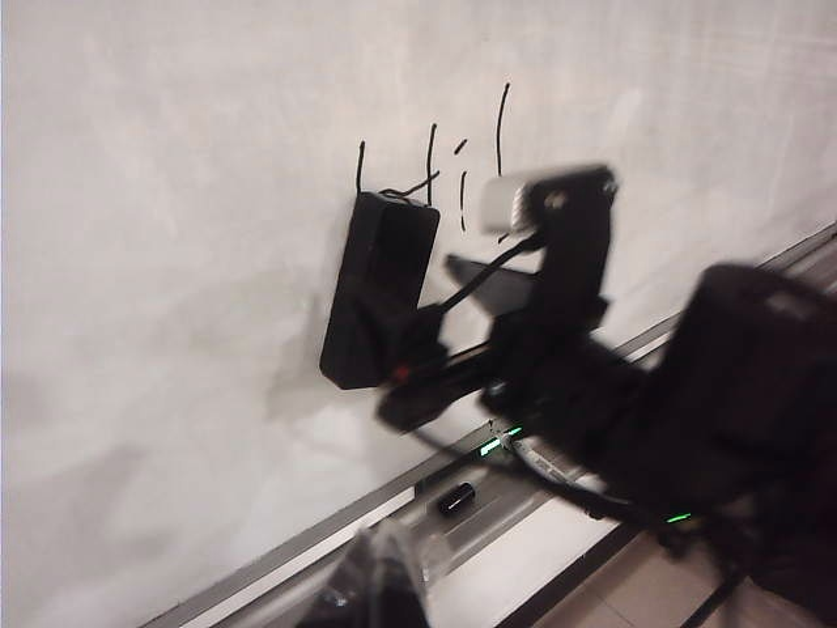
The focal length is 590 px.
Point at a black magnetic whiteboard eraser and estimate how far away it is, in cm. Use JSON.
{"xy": [390, 236], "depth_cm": 35.6}
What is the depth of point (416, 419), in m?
0.258
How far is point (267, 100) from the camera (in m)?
0.299
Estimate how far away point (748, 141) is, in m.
0.613
